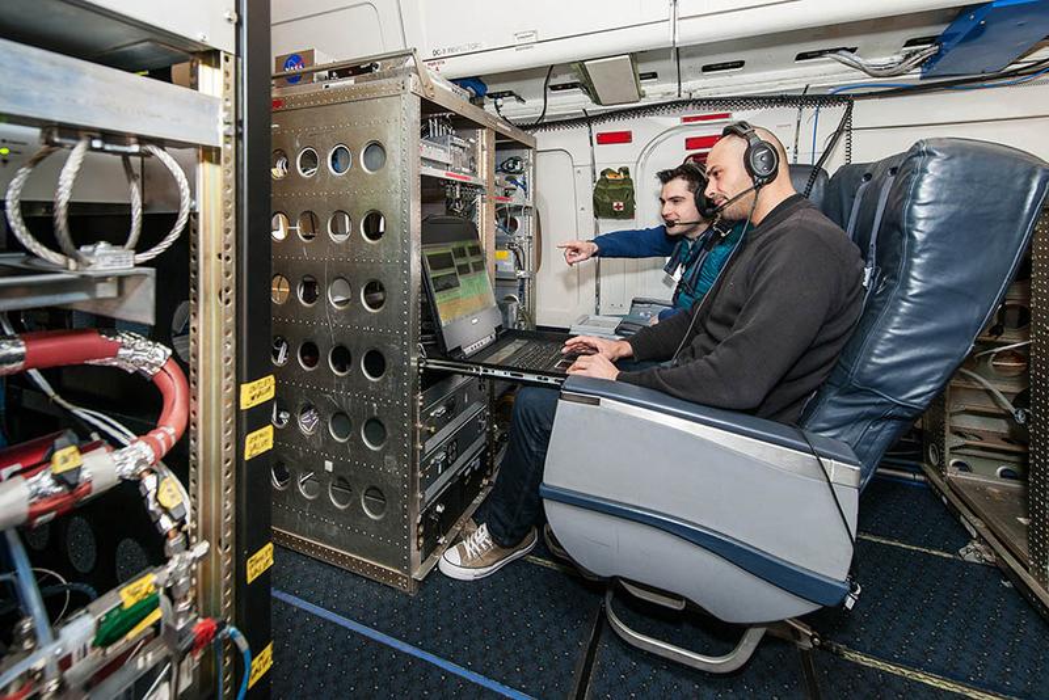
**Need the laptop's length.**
approx. 0.51 m

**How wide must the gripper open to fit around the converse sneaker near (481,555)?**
approx. 0.12 m

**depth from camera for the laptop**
approx. 1.72 m

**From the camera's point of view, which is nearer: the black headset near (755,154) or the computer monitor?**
the black headset

